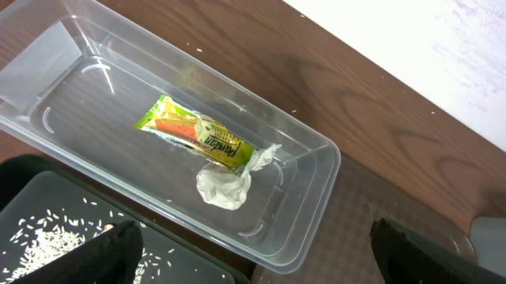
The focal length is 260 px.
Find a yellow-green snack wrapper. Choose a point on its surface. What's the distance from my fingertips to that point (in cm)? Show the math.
Where the fingertips would meet: at (252, 233), depth ≈ 9.5 cm
Yellow-green snack wrapper: at (198, 135), depth ≈ 29.7 cm
Ahead = object depth − fingertip depth = 29.7 − 9.5 = 20.2 cm
Right of the fingertips ≈ -6.4 cm
Down from the fingertips ≈ -4.2 cm
Distance = √(ahead² + right² + down²) = √(20.2² + (-6.4)² + (-4.2)²) = 21.6 cm
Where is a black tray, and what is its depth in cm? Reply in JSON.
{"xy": [47, 196], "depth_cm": 26.5}
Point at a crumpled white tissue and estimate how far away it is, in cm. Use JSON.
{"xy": [224, 188], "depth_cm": 28.5}
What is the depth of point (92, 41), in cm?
29.2
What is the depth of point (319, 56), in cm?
41.9
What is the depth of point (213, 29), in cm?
38.2
